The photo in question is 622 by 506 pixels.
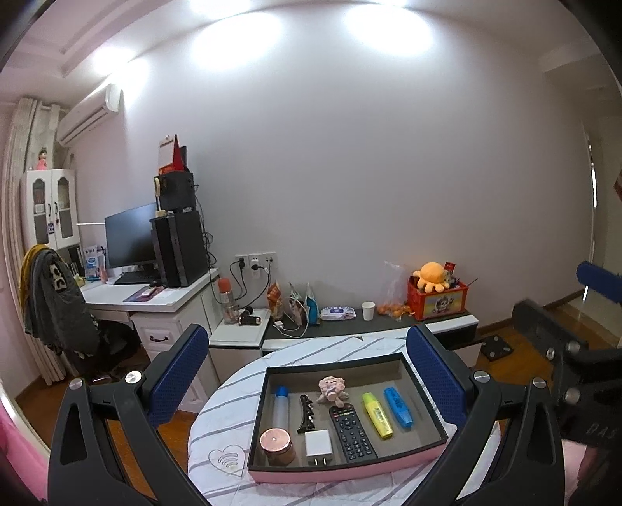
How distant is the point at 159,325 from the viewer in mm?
905

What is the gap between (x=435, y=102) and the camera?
1.114m

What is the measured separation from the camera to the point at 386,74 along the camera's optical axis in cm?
109.6

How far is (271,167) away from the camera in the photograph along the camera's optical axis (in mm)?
1258

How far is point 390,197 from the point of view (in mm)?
1257

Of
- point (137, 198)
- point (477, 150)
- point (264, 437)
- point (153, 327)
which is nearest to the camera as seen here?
point (264, 437)

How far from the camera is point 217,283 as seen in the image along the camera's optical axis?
4.352 ft

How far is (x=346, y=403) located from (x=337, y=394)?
4.0 cm

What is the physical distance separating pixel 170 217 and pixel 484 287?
6.489 feet

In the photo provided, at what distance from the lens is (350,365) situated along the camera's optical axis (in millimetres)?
437

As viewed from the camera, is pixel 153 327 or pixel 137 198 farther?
pixel 137 198

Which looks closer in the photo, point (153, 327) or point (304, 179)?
point (153, 327)

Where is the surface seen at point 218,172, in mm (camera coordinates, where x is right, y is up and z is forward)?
(-505, 489, 1274)

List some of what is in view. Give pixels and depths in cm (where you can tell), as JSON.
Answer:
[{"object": "orange plush", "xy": [431, 276], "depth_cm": 114.7}, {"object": "copper round tin", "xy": [276, 446], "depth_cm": 25.7}, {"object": "black remote", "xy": [353, 432], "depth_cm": 29.8}, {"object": "striped cloth", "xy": [218, 420], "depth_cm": 35.0}, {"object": "chair", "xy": [58, 308]}, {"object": "blue cap", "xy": [282, 392], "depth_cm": 40.7}]

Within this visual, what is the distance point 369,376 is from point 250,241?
1.079 m

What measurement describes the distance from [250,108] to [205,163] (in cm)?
41.9

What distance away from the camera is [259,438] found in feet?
0.928

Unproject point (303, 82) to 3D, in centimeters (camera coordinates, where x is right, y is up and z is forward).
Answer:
(-1.4, 101.7, 114.0)
